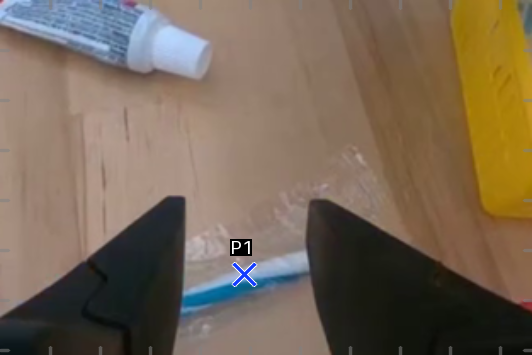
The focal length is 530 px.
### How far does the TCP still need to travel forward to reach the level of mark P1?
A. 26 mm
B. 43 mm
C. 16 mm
B.

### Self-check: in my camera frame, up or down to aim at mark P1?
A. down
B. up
A.

